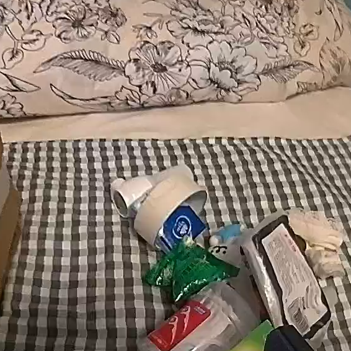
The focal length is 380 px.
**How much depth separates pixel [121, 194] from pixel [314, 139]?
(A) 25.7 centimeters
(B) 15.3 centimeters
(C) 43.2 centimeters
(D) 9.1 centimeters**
(B) 15.3 centimeters

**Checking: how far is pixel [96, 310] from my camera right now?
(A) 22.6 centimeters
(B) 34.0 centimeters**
(B) 34.0 centimeters

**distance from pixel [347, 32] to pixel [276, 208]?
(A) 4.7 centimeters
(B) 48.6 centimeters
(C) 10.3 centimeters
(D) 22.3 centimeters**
(B) 48.6 centimeters

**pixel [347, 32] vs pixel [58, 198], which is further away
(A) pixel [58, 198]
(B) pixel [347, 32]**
(B) pixel [347, 32]

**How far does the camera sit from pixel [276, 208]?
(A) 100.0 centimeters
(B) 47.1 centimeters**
(B) 47.1 centimeters

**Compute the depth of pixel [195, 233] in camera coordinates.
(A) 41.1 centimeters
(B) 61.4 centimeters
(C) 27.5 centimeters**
(A) 41.1 centimeters

